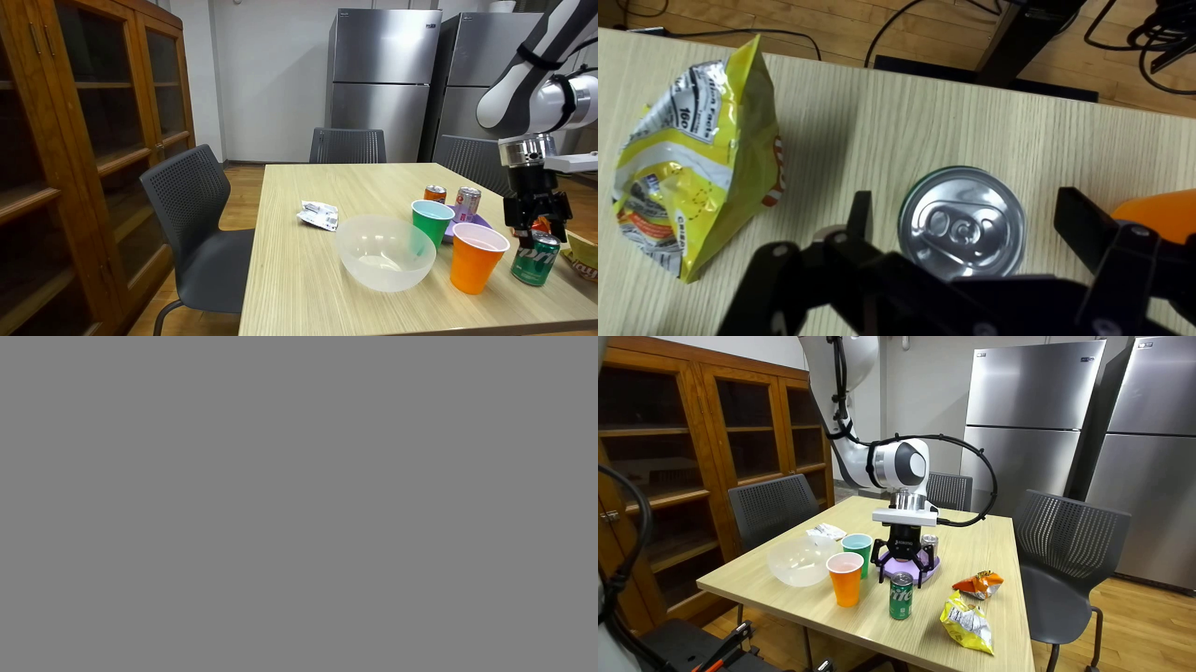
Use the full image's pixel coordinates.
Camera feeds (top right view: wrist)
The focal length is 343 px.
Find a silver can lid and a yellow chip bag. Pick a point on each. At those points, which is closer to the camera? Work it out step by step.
Silver can lid: pixel (961, 224), depth ≈ 14.4 cm
Yellow chip bag: pixel (701, 163), depth ≈ 17.6 cm
Depths: 14.4 < 17.6
Closer: silver can lid
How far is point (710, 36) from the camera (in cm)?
105.0
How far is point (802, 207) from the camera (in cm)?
25.0
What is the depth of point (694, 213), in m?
0.17
